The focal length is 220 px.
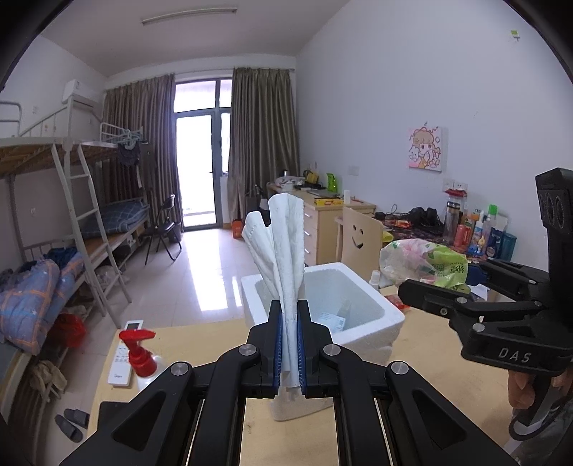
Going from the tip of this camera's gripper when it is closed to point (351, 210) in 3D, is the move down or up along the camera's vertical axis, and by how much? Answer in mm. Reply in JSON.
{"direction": "up", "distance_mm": 239}

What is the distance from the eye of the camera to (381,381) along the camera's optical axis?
0.212ft

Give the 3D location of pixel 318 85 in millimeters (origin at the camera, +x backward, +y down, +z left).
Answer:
(-2318, -2184, -403)

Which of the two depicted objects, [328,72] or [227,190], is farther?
[227,190]

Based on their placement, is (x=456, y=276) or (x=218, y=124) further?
(x=218, y=124)

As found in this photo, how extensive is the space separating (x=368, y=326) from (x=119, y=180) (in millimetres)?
3894

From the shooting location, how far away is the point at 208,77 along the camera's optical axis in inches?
101.71

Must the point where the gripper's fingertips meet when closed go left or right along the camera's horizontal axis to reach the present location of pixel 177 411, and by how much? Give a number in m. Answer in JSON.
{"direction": "left", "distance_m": 0.033}

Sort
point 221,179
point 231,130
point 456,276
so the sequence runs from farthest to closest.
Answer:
point 221,179
point 231,130
point 456,276

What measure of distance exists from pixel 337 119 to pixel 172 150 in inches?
97.72

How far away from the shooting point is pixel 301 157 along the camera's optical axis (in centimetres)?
331.2

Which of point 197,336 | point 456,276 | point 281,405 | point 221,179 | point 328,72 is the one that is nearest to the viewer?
point 456,276

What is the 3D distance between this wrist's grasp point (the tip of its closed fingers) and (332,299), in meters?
0.259

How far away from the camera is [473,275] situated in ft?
0.449

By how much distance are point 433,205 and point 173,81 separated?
12.606 feet

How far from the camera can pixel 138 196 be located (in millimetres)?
2824

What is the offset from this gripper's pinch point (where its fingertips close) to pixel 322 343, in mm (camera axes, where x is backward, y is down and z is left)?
(45, 5, -15)

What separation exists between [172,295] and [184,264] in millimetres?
632

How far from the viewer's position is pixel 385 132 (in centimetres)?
146.1

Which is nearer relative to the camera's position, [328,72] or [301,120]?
[328,72]

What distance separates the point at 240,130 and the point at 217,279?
91.95 inches

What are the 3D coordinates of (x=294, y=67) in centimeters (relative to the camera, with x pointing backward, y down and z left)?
(-282.5, -312.4, -11.5)

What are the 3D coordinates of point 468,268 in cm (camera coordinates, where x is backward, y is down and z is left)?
(-13.9, 1.6, -15.1)

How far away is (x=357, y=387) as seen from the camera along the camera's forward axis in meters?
0.058

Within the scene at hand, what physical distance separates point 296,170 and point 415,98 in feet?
8.262

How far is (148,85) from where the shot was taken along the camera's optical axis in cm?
222.2

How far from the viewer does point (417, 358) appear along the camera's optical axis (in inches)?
13.37
